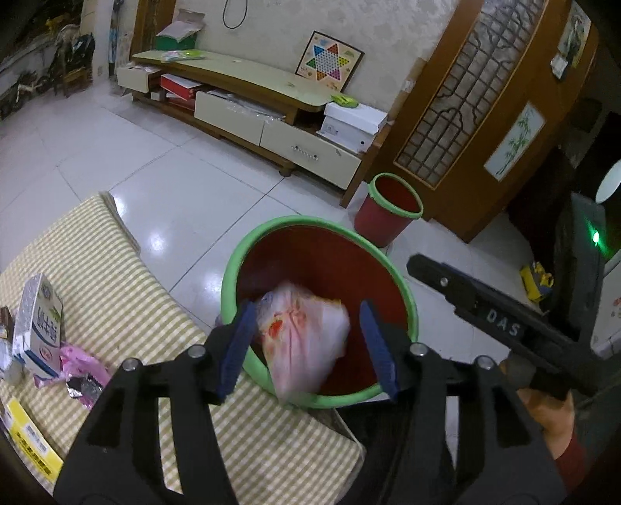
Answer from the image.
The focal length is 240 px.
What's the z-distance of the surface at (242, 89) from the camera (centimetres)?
The depth is 90.0 centimetres.
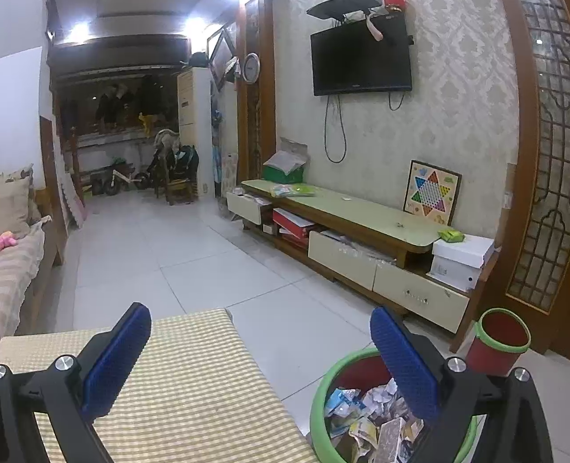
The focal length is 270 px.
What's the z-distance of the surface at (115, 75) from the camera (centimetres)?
The depth is 303.6 centimetres.
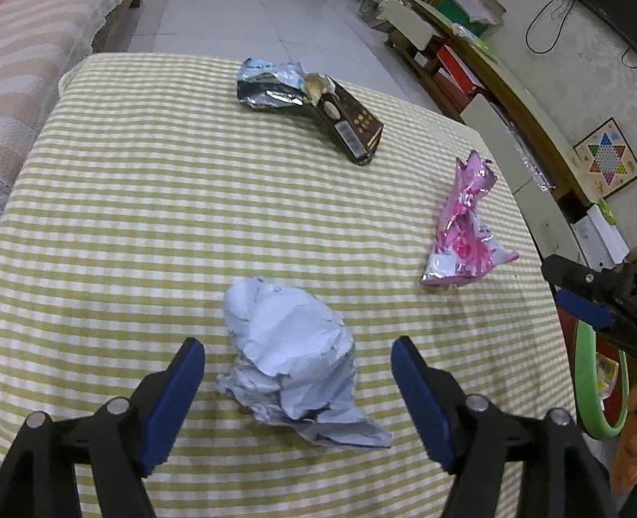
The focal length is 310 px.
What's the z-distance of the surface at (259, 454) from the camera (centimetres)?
The depth is 13.7 centimetres.
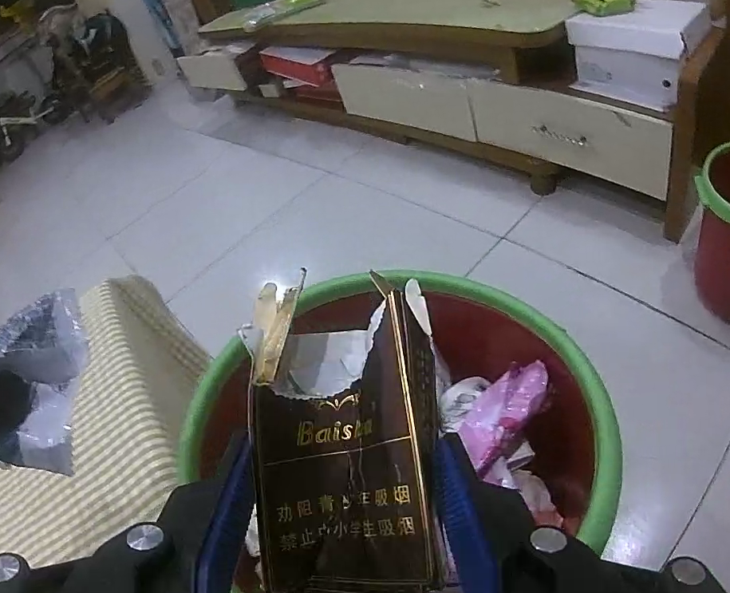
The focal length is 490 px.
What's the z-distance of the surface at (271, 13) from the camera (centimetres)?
The depth is 135.2 centimetres.
